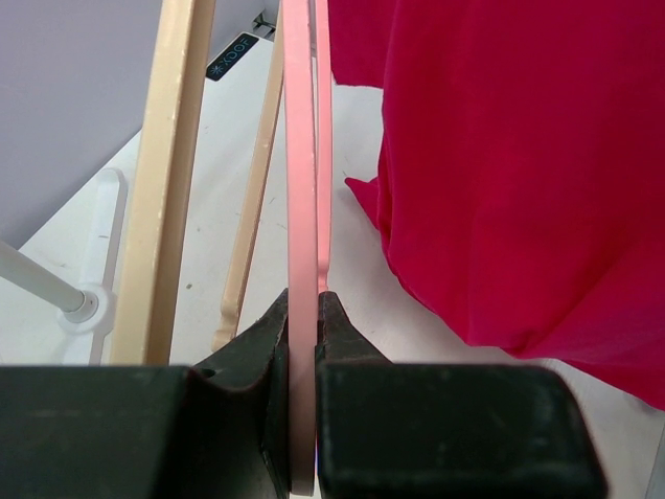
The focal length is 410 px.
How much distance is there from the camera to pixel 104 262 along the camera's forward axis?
0.470 metres

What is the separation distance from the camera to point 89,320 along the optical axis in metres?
0.432

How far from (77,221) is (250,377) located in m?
0.533

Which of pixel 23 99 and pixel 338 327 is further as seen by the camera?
pixel 23 99

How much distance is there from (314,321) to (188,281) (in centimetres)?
40.7

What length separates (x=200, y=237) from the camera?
0.494 meters

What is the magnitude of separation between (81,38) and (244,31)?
279mm

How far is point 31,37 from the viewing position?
16.41 inches

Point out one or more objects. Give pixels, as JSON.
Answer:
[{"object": "pink hanger", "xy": [300, 156]}, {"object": "tan hanger", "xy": [172, 177]}, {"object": "t-shirt", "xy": [522, 156]}]

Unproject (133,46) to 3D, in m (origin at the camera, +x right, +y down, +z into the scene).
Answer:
(-0.255, -0.259, 0.518)

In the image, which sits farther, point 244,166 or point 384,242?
point 244,166

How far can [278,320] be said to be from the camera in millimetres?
111

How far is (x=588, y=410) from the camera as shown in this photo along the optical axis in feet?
0.108

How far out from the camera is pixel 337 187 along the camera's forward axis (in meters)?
0.520

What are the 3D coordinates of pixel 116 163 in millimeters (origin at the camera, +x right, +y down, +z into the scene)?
(-295, -117, 552)

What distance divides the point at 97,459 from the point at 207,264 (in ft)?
1.527

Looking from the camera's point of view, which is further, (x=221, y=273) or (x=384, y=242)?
(x=221, y=273)

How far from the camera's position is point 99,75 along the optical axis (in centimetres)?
49.9
